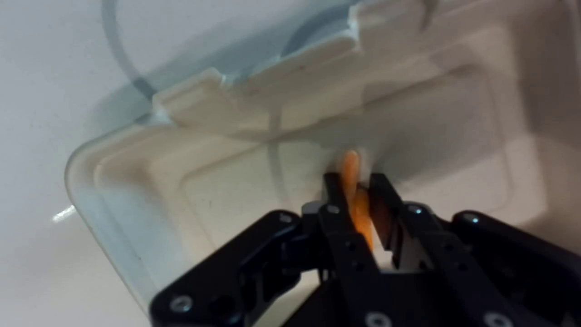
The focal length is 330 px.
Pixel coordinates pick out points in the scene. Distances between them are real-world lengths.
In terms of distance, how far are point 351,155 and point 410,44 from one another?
0.186ft

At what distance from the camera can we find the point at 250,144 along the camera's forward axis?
16.8cm

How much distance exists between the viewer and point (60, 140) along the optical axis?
17.6 cm

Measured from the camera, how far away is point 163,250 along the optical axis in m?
0.182

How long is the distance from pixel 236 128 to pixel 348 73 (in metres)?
0.060

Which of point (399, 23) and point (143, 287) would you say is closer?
point (399, 23)

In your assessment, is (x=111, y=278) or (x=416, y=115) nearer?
(x=416, y=115)

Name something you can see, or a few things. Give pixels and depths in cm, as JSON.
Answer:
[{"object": "beige clamshell tray", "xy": [236, 181], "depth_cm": 17.7}]

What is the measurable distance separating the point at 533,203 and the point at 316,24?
0.142m

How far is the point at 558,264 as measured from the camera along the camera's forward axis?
98mm

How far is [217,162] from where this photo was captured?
0.173 metres

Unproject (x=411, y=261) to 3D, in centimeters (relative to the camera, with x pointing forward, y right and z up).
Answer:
(11.1, 4.0, -3.2)

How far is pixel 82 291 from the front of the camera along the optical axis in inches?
8.46

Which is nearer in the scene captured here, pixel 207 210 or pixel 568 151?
pixel 568 151

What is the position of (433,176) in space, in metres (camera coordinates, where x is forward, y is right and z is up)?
(0.170, 0.072, -0.006)

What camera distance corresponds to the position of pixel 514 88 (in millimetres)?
152

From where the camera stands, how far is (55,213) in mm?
193

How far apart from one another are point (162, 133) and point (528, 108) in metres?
0.170
